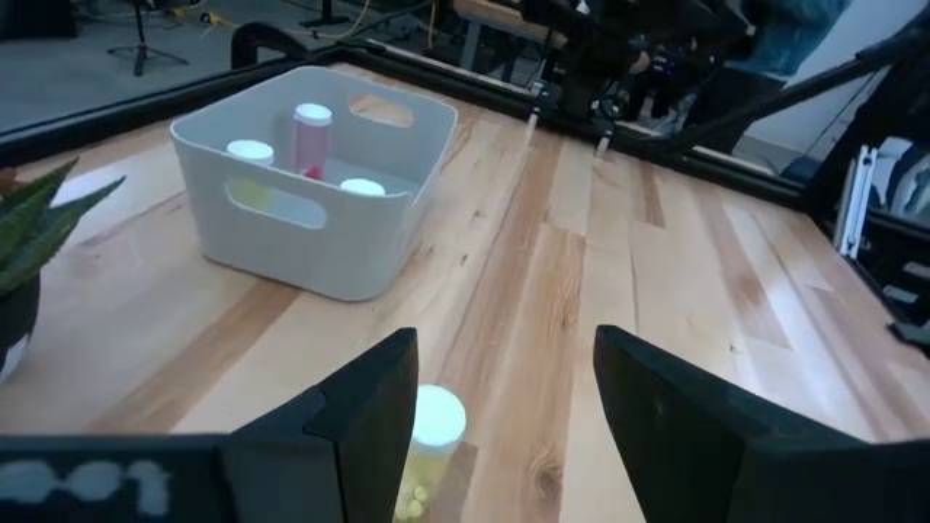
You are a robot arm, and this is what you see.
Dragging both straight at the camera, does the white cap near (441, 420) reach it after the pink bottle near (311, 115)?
no

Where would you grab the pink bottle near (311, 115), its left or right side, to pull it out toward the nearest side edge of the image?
left

